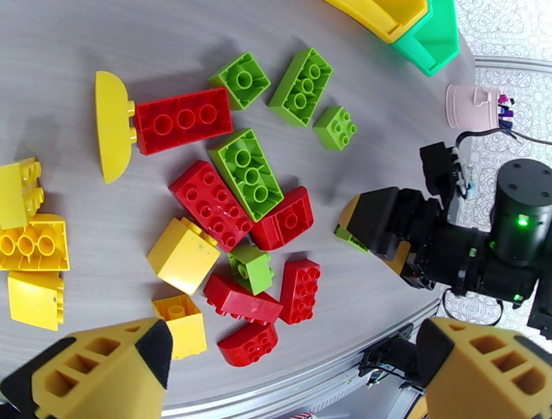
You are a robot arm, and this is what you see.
Someone sees this photo directly on a screen. Which half, left or right, should they look at to find the yellow plastic bin at pixel (388,18)? Right.
For the yellow plastic bin at pixel (388,18) to come early in a sideways sweep across the picture, which side should the sweep start on, right or left? Right.
